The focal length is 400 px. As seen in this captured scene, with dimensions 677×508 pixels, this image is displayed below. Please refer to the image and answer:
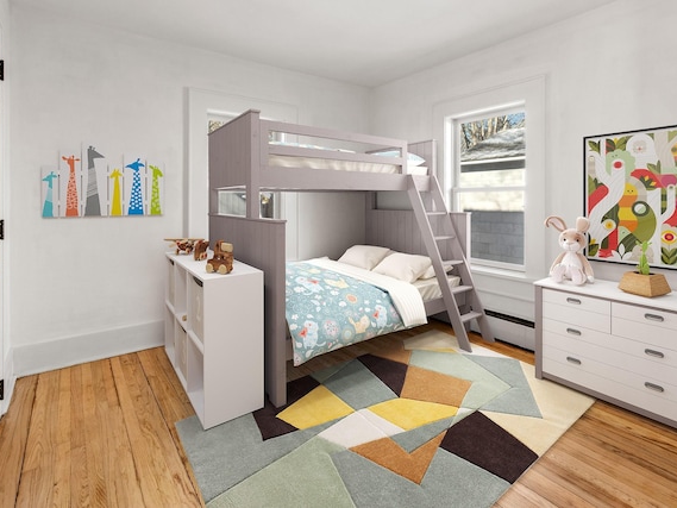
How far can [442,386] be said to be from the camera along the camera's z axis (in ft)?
8.70

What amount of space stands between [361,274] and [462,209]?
130 centimetres

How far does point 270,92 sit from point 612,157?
295cm

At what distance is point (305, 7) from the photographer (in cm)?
281

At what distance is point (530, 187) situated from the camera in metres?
3.30

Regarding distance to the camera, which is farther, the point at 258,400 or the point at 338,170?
the point at 338,170

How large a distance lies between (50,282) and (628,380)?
392 centimetres

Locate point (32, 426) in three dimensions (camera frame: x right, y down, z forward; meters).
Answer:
(-1.68, 0.95, 2.21)

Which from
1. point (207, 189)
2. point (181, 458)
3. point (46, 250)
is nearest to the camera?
point (181, 458)

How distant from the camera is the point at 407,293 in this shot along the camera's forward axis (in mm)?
3071

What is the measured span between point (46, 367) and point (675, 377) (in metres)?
4.02

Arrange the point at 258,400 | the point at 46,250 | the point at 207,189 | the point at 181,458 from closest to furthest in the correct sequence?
the point at 181,458 → the point at 258,400 → the point at 46,250 → the point at 207,189

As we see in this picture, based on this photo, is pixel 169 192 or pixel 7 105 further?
pixel 169 192

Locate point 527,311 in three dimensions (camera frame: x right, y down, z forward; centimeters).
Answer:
(158, 48, 338)

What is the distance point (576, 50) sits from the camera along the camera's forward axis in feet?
9.66

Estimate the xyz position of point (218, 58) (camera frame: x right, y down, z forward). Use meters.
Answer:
(-1.07, -1.74, 3.61)

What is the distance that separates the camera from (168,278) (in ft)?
10.6

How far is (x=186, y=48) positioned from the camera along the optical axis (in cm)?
343

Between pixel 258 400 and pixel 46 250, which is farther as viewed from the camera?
pixel 46 250

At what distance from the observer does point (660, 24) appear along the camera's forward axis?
2540mm

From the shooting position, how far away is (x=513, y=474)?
181cm

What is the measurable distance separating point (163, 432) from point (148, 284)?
1.58 metres

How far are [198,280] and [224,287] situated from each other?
0.83ft
